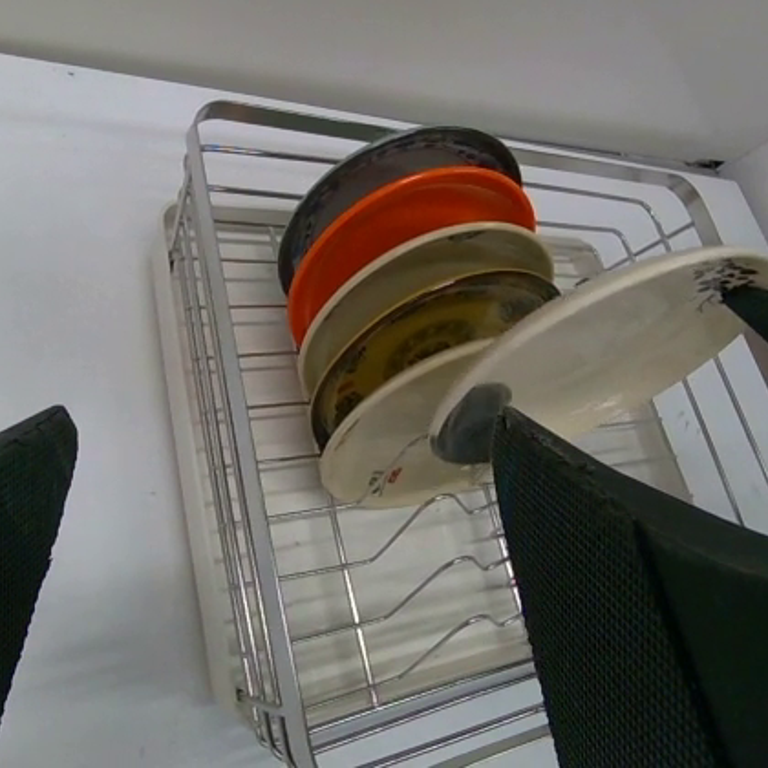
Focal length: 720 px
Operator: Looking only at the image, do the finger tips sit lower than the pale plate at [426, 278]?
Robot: yes
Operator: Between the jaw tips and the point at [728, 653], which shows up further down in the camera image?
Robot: the point at [728, 653]
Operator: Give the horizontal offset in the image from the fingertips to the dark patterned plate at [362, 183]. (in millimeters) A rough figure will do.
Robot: right: 32mm
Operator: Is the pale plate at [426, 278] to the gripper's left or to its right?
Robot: right
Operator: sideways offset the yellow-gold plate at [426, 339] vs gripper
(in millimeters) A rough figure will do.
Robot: right: 66mm
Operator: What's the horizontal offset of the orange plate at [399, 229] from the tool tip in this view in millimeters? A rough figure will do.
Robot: right: 50mm
